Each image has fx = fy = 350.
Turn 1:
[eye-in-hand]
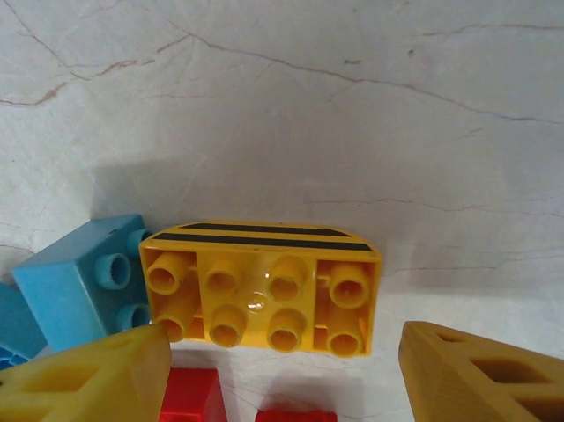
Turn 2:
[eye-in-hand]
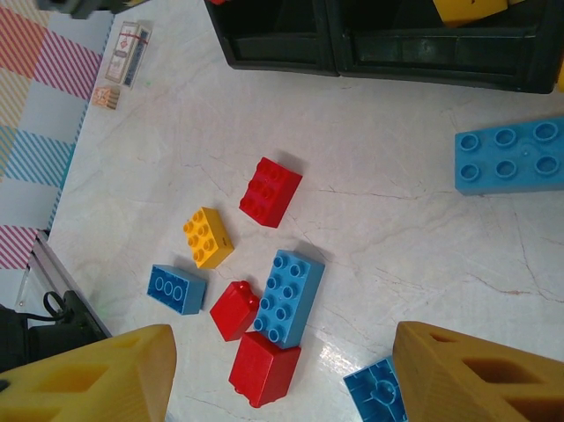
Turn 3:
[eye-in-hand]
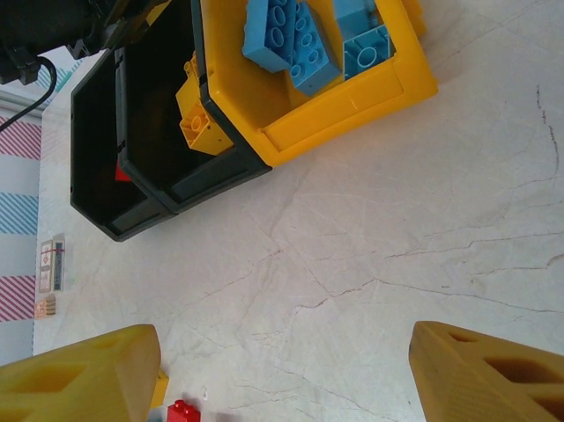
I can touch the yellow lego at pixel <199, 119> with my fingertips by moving 7.0 centimetres left, 1.4 centimetres up and 23.2 centimetres forward.
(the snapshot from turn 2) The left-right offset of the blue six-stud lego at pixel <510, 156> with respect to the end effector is 11.4 centimetres right.
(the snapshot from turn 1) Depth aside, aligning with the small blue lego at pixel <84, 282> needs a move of 4.9 centimetres left and 2.0 centimetres up.
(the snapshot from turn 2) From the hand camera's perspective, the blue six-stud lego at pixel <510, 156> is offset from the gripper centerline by 2.2 centimetres up.
